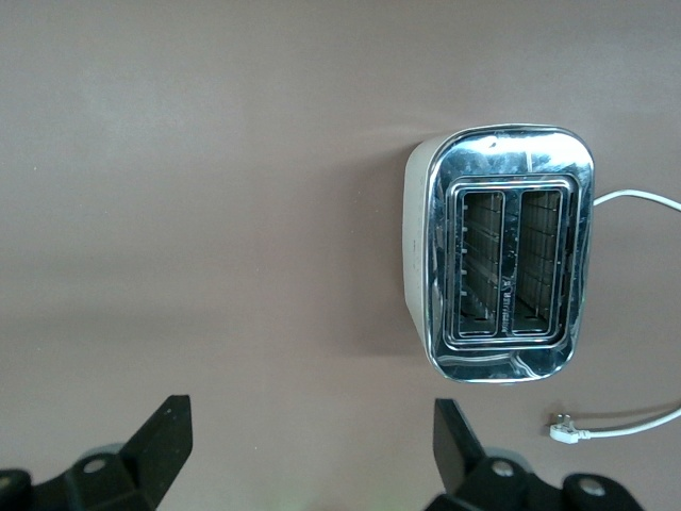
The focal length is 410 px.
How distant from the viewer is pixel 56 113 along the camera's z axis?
52.2 cm

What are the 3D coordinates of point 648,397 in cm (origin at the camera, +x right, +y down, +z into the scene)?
(45.9, 21.1, 61.3)

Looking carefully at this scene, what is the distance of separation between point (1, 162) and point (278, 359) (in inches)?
17.77

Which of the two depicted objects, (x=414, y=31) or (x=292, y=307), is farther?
(x=292, y=307)

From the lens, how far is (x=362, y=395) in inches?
24.19

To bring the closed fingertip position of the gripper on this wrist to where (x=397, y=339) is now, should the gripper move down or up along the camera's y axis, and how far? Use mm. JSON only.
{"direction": "down", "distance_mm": 58}

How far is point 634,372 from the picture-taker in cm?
60.3

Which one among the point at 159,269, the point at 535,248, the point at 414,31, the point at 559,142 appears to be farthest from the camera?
the point at 159,269

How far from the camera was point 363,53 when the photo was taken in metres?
0.505

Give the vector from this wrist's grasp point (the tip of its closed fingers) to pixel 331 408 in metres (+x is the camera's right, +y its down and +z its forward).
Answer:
(-0.007, 0.168, 0.456)

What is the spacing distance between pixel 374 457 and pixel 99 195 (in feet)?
1.811

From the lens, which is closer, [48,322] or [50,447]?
[48,322]

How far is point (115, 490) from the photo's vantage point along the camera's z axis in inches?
3.79

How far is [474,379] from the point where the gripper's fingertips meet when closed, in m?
0.294

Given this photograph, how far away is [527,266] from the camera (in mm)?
428

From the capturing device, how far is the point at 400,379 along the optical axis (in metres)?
0.608

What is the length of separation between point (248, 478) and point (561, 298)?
542 millimetres

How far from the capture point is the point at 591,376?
0.606 meters

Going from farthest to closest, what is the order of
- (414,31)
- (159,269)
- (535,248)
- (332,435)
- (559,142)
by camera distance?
(332,435), (159,269), (414,31), (535,248), (559,142)

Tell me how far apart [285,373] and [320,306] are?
0.118 meters

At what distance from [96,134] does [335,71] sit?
1.045 feet

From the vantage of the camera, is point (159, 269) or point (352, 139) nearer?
point (352, 139)

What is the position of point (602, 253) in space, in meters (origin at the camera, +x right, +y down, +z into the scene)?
(0.358, -0.005, 0.563)

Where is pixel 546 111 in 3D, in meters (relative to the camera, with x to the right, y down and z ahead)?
(0.258, -0.186, 0.519)

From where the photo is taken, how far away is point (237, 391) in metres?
0.613

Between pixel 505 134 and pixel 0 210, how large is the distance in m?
0.634

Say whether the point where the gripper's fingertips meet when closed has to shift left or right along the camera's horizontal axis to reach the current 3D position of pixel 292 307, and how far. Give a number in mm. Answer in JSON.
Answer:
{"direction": "left", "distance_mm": 61}
